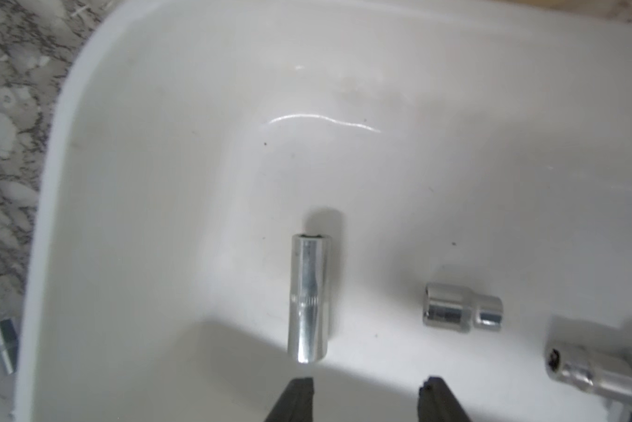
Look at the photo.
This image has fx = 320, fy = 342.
> With 12 o'clock as straight ahead, which is closer to the direction of the stepped socket at (463, 307) for a viewer at the camera looking where it looks: 9 o'clock or 3 o'clock?
3 o'clock
> Suppose another picture is butted against this photo's right edge. Is the stepped socket at (463, 307) nearer that shared border than the opposite edge?
yes
